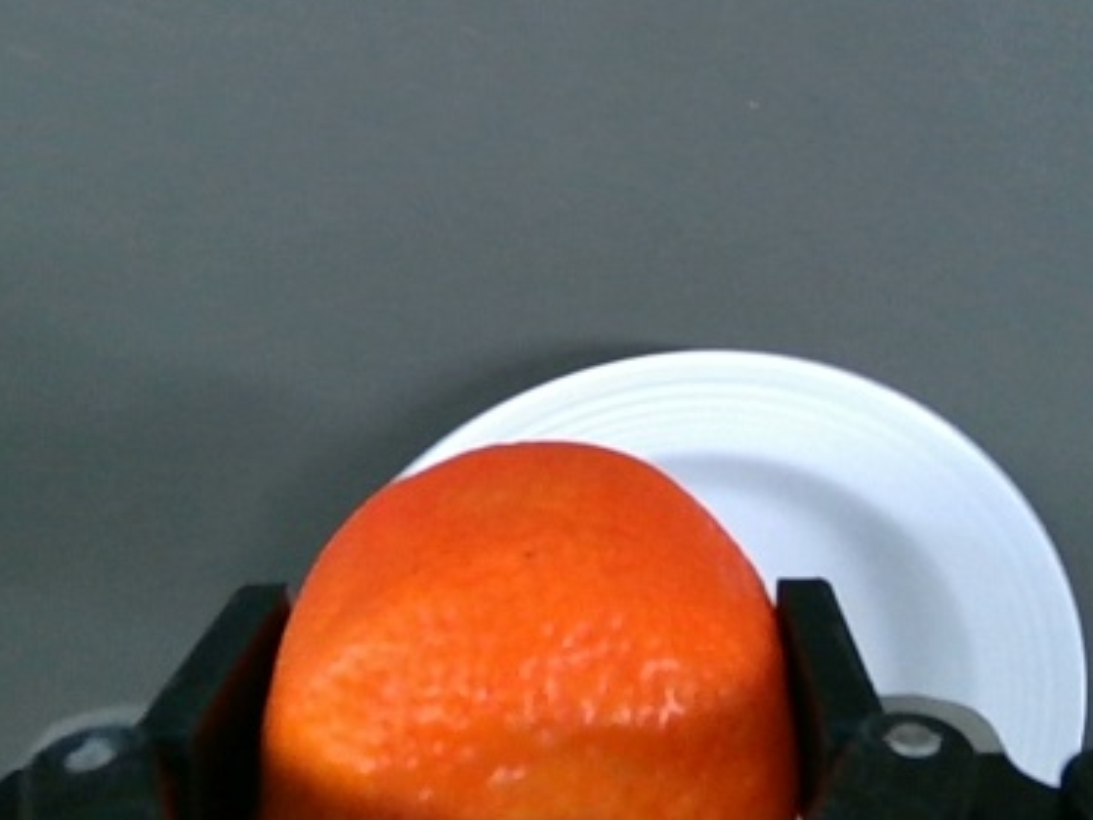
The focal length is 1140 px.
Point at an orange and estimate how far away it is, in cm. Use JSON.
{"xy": [525, 733], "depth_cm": 12.2}
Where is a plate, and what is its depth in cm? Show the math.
Location: (845, 484)
Opposite edges: (545, 384), (1082, 640)
Apparent span = sqrt((1082 - 545)**2 + (640 - 384)**2) = 595 px
Physical span ~ 16.3 cm
Distance from the camera = focal length * physical span / apparent span = 1140 * 16.3 / 595 = 31.2 cm
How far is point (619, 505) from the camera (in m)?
0.15
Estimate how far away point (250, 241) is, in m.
0.31
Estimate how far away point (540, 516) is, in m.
0.14
